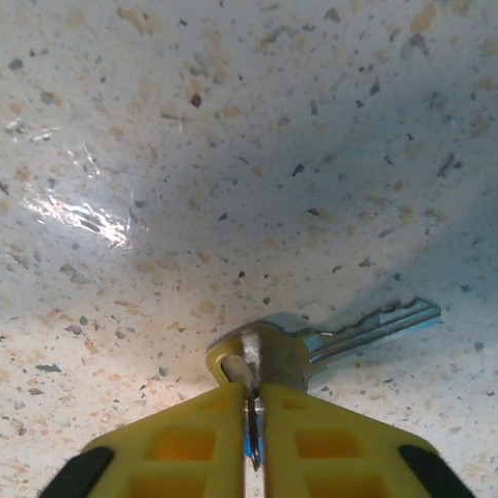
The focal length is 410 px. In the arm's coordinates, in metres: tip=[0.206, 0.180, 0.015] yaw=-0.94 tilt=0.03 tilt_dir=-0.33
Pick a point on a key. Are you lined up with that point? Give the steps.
Key: at (370, 324)
Where the gripper would land: (252, 382)
Error right in the picture ≈ 0.026 m
Error up in the picture ≈ 0.017 m
Picture right, in the arm's axes = (cos(yaw), sin(yaw)) = (cos(-0.94), sin(-0.94)) = (0.590, -0.808)
Picture up, in the arm's axes = (-sin(yaw), cos(yaw)) = (0.808, 0.590)
Move = error right × picture right + error up × picture up = 0.026 × (0.590, -0.808) + 0.017 × (0.808, 0.590) = (0.029, -0.011) m
New position = tip + move = (0.206, 0.180) + (0.029, -0.011) = (0.235, 0.169) m
Length of the move = √(0.029² + (-0.011)²) = 0.031 m
Lined up (within 0.02 m)? 0.031 ≥ 0.02, so no
